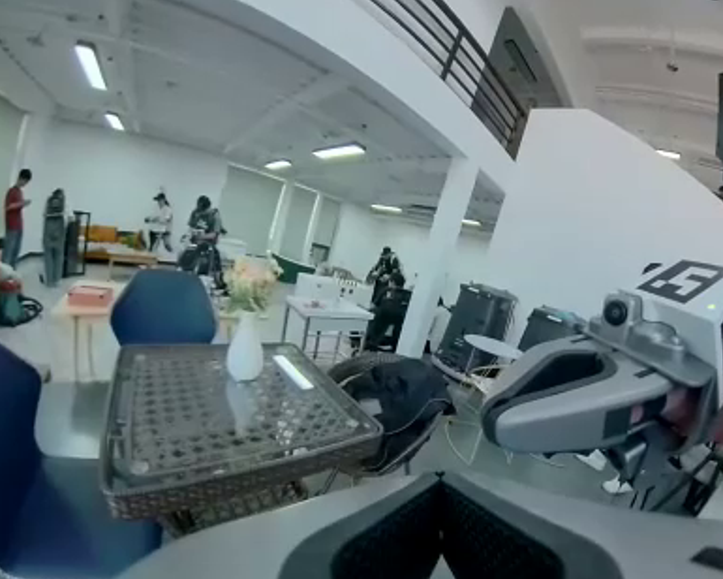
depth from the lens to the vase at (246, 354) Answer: approx. 0.80 meters
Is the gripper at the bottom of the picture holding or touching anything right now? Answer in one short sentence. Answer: No, it doesn't appear to be holding or touching anything.
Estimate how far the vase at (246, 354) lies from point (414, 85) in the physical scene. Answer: approx. 2.48 meters
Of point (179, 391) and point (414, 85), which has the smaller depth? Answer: point (179, 391)
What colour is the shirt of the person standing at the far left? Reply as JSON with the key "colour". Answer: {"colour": "red"}
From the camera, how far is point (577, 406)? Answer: approx. 0.10 meters
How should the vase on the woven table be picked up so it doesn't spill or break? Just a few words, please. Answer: Gently, keeping it upright
